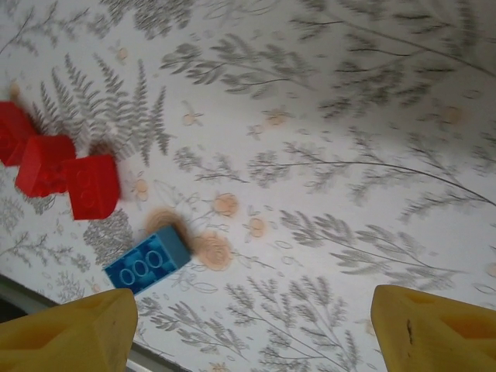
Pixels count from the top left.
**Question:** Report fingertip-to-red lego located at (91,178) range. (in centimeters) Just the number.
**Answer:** 18.3

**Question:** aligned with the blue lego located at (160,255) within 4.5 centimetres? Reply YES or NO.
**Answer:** NO.

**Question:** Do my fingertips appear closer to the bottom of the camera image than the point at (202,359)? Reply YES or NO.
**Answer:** NO.

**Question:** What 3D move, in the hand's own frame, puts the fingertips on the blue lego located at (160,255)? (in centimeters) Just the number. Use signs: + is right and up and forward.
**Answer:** -6.4, -6.4, 10.4

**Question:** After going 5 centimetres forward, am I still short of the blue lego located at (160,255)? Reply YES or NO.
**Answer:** YES.

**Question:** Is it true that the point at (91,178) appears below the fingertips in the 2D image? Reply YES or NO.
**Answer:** NO.

